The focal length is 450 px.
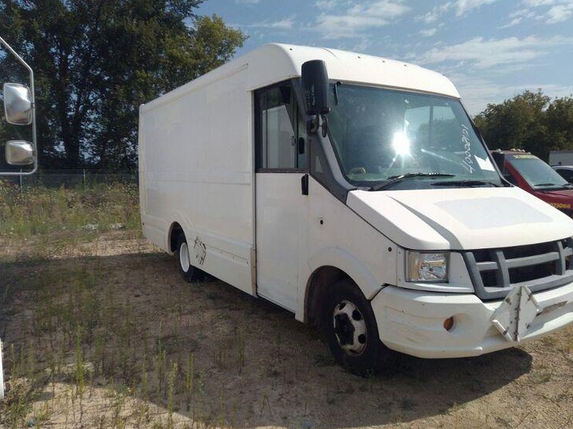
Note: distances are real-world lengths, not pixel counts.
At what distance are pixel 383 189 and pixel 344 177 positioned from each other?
0.34 metres

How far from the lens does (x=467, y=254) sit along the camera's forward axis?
3.20 m

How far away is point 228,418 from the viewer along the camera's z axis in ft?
11.1

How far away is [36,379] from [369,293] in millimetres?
3030

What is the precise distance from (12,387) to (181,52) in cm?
2483

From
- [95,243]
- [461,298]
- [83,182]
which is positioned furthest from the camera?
[83,182]

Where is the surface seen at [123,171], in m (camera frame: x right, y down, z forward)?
(-8.87, -2.36, 24.59)

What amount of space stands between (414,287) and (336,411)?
1.16 m

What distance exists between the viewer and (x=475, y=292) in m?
3.18

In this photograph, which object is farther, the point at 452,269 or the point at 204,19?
the point at 204,19

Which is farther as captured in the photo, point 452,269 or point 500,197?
point 500,197

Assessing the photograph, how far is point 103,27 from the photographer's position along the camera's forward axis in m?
24.2

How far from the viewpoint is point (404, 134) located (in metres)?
4.12

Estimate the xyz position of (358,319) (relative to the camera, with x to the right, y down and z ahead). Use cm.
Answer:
(61, 88, 374)

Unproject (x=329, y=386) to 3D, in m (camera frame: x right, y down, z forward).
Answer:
(0.37, 1.47, 3.80)

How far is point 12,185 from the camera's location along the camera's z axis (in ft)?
52.4

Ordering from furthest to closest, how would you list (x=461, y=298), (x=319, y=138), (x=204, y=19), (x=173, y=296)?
(x=204, y=19), (x=173, y=296), (x=319, y=138), (x=461, y=298)

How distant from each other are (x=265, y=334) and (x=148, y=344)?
1248mm

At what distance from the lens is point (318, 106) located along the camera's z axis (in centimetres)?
364

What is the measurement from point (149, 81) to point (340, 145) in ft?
75.7

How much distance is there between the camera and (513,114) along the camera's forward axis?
38.1 meters

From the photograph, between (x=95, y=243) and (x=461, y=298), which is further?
(x=95, y=243)

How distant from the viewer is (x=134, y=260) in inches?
354
